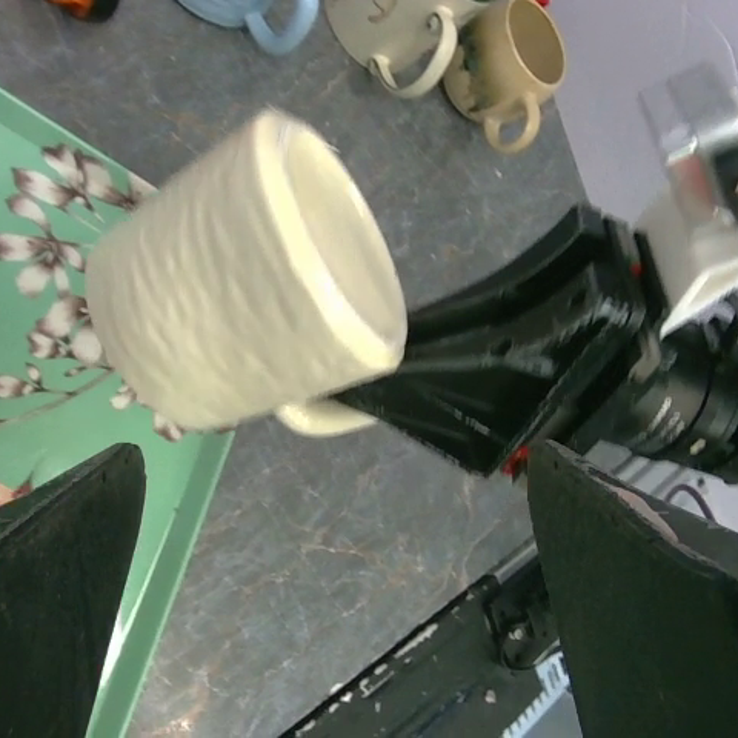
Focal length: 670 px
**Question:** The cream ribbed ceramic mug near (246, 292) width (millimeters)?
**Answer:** I'd estimate 112 mm.

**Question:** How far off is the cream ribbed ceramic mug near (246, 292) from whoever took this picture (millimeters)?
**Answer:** Estimated at 204 mm.

